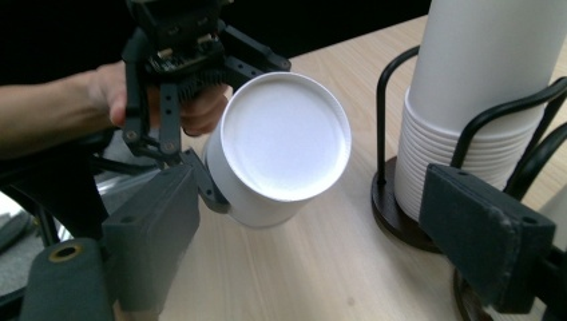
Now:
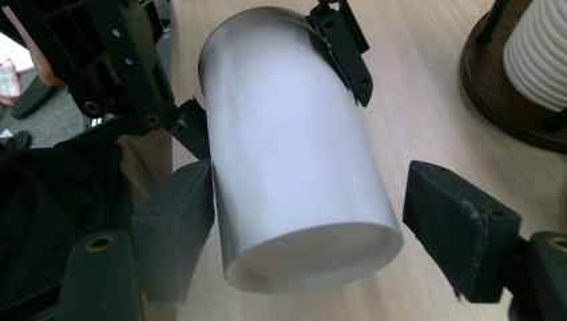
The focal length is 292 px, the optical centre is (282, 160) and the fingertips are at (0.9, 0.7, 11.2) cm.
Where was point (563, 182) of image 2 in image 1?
[450, 276]
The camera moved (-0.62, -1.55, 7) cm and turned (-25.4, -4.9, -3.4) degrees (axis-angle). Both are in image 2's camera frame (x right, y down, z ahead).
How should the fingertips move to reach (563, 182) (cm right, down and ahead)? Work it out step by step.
Same point in image 1: (450, 276)
Lens distortion: small
Corrected for the turn = (450, 276) rotated by (25.4, 4.9, 3.4) degrees = (467, 153)
Disparity in x = 467 - 563 = -96 px
Pixels from centre = 467 - 282 = 185 px
Depth = (focal length * move right - pixels from centre * move ahead) / disparity = (292 * (-0.62) - 185 * 7) / (-96) = (-181.04 - 1295) / (-96) = -1476.04 / (-96) = 15.4 cm
Right of the camera ≈ 15.0 cm
Down from the camera ≈ 1.2 cm
Offset = (right, down, depth) - fingertips = (15.0, 1.2, 15.4) - (0.9, 0.7, 11.2) = (14.1, 0.5, 4.2) cm
Would the fingertips close on that exact spot? no
